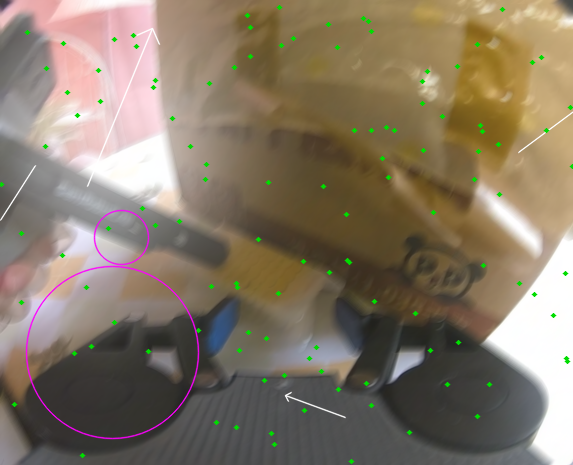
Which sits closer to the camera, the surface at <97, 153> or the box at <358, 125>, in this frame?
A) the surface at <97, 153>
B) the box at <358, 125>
B) the box at <358, 125>

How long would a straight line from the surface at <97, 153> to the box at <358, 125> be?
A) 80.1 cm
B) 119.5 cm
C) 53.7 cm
C) 53.7 cm

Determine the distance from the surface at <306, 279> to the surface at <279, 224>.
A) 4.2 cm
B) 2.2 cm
A) 4.2 cm

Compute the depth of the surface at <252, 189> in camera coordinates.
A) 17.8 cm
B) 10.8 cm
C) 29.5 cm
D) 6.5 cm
A) 17.8 cm

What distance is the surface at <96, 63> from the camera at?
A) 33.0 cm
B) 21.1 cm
A) 33.0 cm

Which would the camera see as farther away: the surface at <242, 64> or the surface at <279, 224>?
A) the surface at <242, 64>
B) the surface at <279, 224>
B) the surface at <279, 224>

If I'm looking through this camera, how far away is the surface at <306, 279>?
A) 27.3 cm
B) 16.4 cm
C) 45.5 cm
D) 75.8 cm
B) 16.4 cm

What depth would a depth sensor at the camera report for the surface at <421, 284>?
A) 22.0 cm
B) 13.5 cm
B) 13.5 cm

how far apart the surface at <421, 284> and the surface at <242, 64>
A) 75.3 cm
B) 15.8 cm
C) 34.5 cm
B) 15.8 cm

